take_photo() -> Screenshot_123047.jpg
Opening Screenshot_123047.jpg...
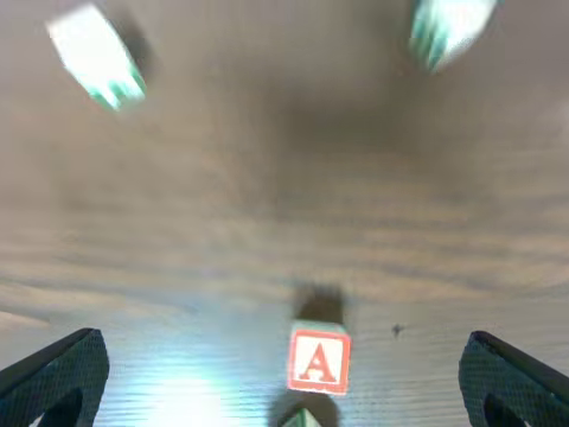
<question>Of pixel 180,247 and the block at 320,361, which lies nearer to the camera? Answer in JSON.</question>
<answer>{"value": "block at 320,361"}</answer>
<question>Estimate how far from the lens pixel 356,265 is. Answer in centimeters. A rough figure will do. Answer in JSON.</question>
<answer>{"value_cm": 23}</answer>
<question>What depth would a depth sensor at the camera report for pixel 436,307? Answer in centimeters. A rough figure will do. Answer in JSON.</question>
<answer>{"value_cm": 23}</answer>
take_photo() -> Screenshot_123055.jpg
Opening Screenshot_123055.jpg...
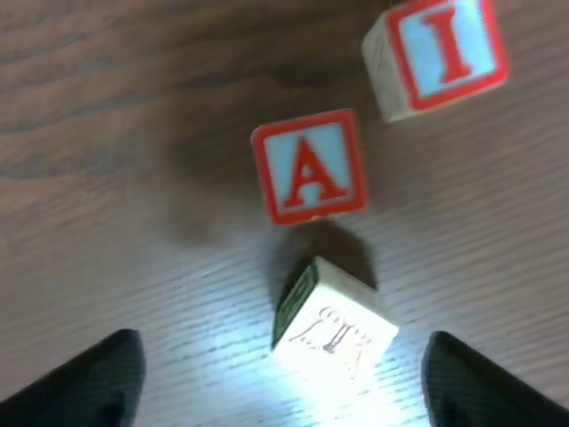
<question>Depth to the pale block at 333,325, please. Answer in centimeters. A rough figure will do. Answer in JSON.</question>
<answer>{"value_cm": 12}</answer>
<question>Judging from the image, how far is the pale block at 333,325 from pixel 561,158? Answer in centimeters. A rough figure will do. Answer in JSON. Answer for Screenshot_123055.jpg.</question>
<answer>{"value_cm": 11}</answer>
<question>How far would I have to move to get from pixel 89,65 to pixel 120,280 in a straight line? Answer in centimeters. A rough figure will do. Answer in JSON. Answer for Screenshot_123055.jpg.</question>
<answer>{"value_cm": 8}</answer>
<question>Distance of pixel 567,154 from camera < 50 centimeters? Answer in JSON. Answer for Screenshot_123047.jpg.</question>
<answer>{"value": true}</answer>
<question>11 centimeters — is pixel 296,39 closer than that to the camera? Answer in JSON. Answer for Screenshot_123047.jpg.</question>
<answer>{"value": false}</answer>
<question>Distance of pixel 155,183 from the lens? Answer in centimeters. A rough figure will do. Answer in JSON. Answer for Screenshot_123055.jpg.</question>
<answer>{"value_cm": 14}</answer>
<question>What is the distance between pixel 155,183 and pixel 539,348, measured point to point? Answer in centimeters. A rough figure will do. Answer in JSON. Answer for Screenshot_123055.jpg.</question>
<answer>{"value_cm": 16}</answer>
